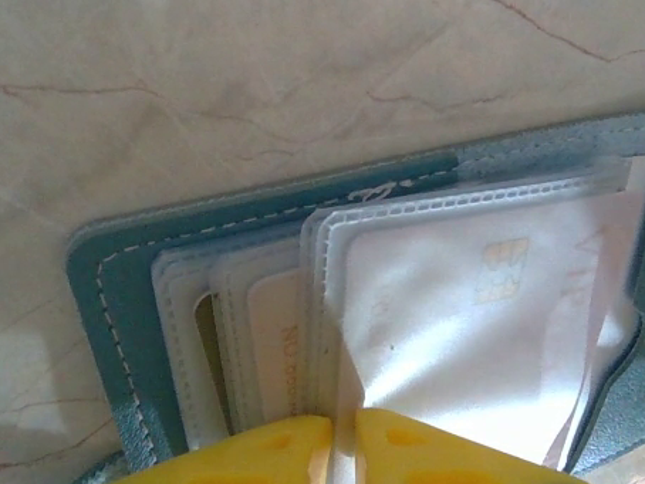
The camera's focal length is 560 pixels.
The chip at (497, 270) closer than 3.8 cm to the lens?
No.

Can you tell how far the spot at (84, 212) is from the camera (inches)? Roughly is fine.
Looks like 3 in.

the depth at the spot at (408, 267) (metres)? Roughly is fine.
Somewhere near 0.08 m.

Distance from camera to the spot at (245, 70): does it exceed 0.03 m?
Yes.

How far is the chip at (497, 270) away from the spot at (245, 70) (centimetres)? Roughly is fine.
Just about 5 cm.

